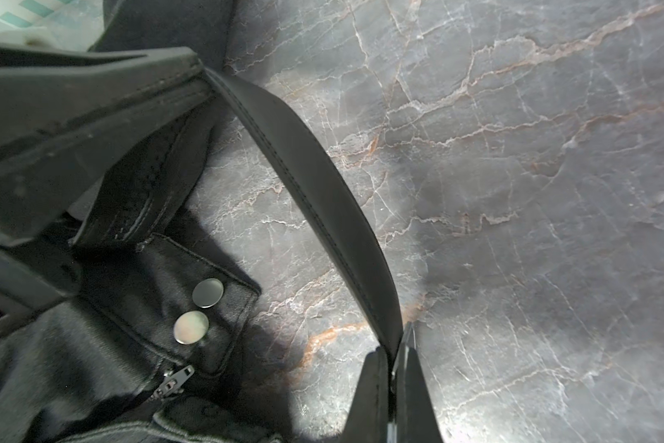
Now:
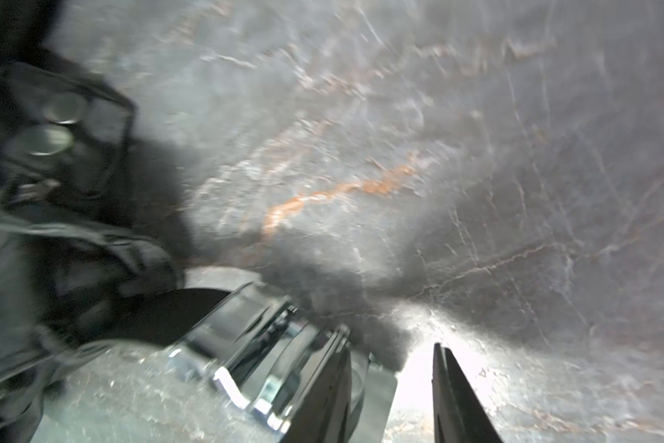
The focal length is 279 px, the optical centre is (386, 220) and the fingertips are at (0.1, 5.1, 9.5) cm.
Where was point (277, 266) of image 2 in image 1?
[314, 389]
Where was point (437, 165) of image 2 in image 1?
[442, 303]
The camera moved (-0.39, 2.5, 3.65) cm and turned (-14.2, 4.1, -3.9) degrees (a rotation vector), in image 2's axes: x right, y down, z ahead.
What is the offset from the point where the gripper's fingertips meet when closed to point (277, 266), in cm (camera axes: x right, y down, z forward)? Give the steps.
Match in image 1: (314, 389)
Lens distortion: small, but non-square pixels can throw off triangulation
Depth by eye ≈ 14.1 cm
Right of the camera ≈ -5.6 cm
Down from the camera ≈ 2.2 cm
Offset = (right, down, depth) - fingertips = (-5.6, 2.2, 14.1) - (0.1, 5.1, 9.5) = (-5.7, -2.9, 4.6) cm
If I closed now, would that point be between the fingertips? no
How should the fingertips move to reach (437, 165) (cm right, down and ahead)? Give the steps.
Match in image 1: (442, 303)
Lens distortion: small, but non-square pixels can throw off triangulation
Depth by eye ≈ 11.0 cm
Right of the camera ≈ 2.0 cm
Down from the camera ≈ -2.0 cm
Offset = (right, down, depth) - fingertips = (2.0, -2.0, 11.0) - (0.1, 5.1, 9.5) = (1.9, -7.1, 1.5) cm
If I closed now, would that point be between the fingertips? no
